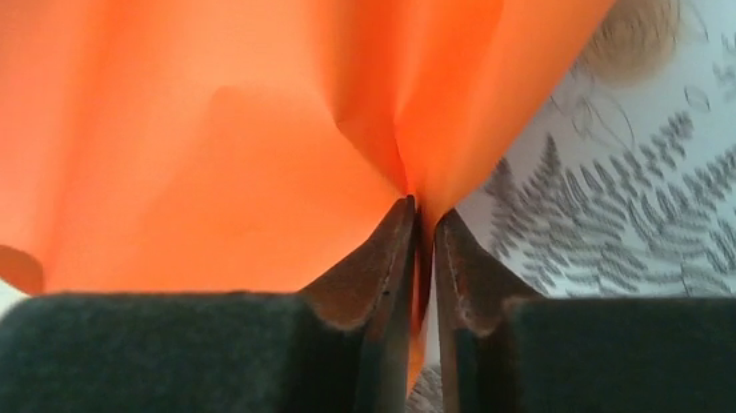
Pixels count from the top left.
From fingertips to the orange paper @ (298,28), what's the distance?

3.3 in

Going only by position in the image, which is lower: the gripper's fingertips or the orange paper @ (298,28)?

the gripper's fingertips

